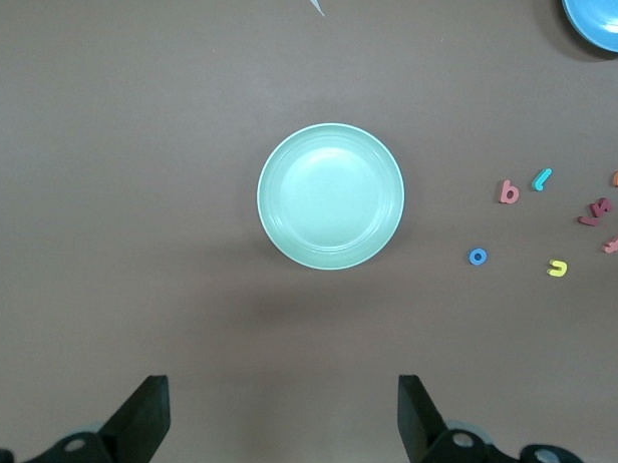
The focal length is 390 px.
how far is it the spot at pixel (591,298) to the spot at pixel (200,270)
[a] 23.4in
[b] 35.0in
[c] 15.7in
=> a
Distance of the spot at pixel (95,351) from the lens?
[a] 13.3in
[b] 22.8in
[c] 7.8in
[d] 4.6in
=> b
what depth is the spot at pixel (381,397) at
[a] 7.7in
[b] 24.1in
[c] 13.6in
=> b
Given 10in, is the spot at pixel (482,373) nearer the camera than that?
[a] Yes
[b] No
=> b
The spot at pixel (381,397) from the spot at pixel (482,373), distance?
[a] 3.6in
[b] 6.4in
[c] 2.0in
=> b
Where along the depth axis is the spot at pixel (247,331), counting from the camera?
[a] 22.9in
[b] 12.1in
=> a
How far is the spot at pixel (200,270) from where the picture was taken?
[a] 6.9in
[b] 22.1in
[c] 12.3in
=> b
